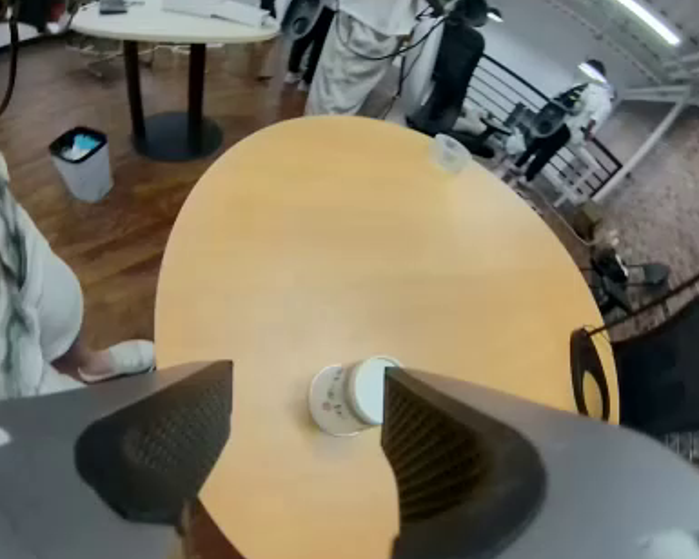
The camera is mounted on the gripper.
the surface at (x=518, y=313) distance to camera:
18.8 in.
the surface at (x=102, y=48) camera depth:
59.4 in.
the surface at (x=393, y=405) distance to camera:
3.9 in.
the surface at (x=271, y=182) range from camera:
15.7 in.
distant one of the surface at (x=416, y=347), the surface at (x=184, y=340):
The surface at (x=416, y=347).
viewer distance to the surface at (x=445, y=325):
15.5 in.
